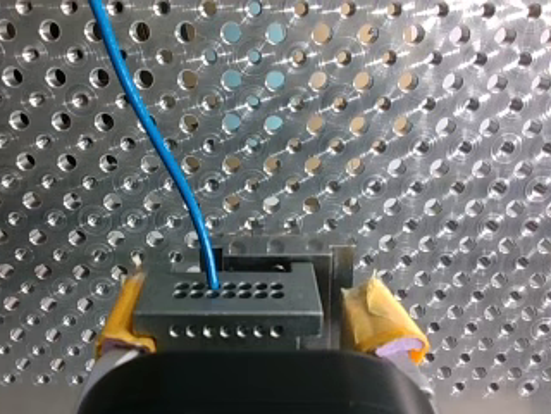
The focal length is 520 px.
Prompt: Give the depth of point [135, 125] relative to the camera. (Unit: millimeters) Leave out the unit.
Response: 245

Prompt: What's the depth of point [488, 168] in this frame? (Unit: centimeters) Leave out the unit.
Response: 25.8

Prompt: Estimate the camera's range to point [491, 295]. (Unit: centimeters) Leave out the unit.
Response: 28.3

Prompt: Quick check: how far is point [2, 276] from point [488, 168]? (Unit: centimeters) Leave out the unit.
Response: 25.5

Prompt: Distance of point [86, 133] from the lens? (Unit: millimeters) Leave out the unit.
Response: 245

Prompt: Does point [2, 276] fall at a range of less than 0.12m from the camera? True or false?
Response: False

